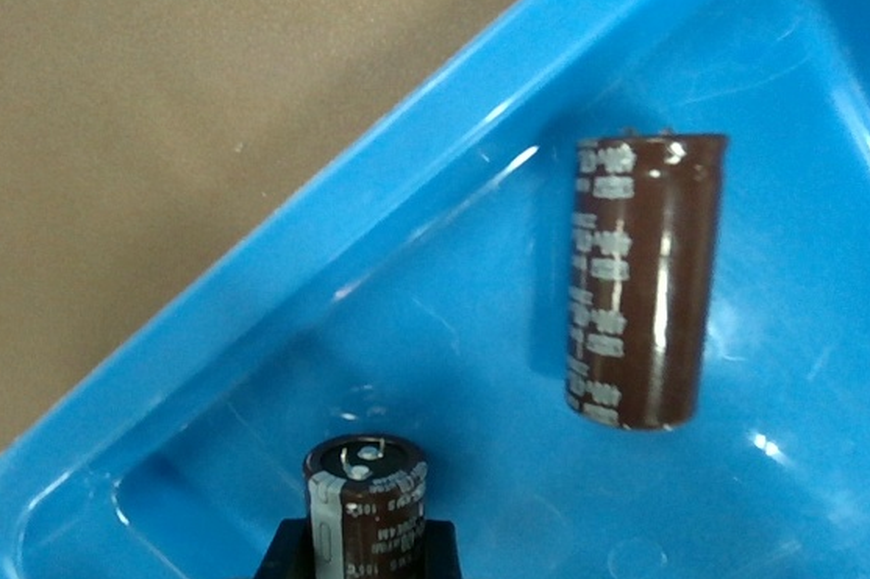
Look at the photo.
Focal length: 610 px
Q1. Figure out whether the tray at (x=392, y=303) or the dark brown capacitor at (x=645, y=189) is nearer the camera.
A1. The dark brown capacitor, it seems.

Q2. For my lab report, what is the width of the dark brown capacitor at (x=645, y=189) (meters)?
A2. Roughly 0.028 meters.

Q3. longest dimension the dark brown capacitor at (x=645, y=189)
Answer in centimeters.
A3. I'd say 6.0 centimeters.

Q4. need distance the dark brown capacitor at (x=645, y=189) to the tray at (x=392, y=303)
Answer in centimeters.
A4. Approximately 6.4 centimeters.

